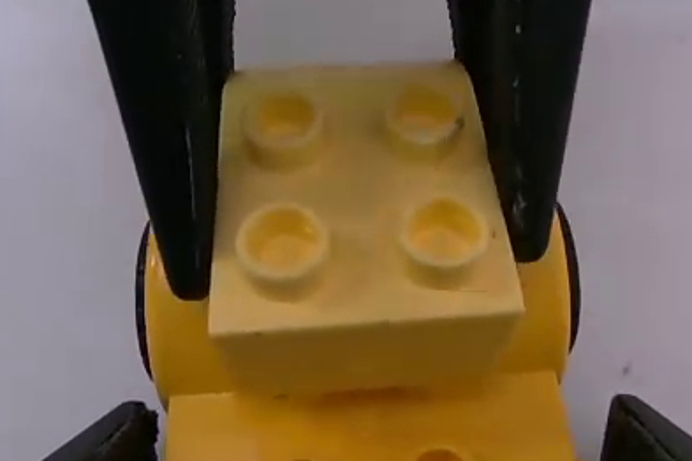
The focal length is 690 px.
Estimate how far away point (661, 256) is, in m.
0.12
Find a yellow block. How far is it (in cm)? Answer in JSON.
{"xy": [365, 266], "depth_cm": 7.5}
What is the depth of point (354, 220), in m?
0.08
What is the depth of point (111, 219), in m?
0.13
